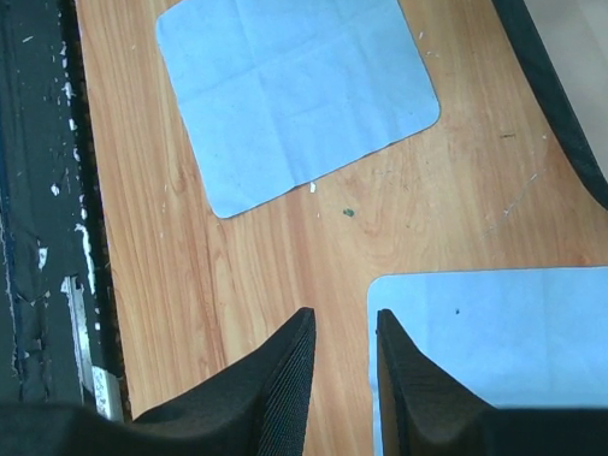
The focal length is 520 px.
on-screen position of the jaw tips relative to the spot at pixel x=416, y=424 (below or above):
above
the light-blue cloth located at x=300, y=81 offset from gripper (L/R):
left by 30 mm
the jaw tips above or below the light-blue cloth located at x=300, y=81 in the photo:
below
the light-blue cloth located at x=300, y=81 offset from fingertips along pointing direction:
175 mm
